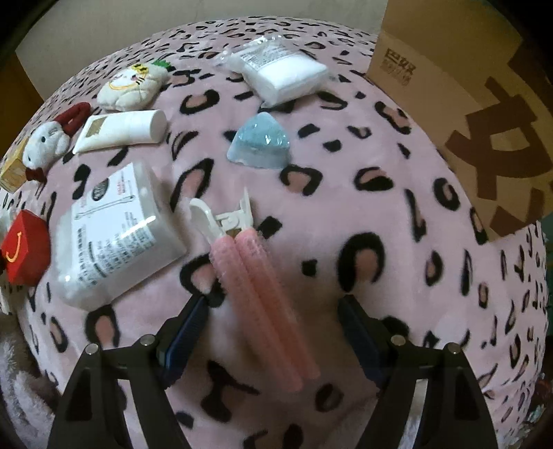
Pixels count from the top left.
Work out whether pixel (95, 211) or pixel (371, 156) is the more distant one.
pixel (371, 156)

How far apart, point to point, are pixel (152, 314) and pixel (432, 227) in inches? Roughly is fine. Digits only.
7

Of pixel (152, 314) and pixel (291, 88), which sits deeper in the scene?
pixel (291, 88)

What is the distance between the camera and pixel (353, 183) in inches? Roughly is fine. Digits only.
5

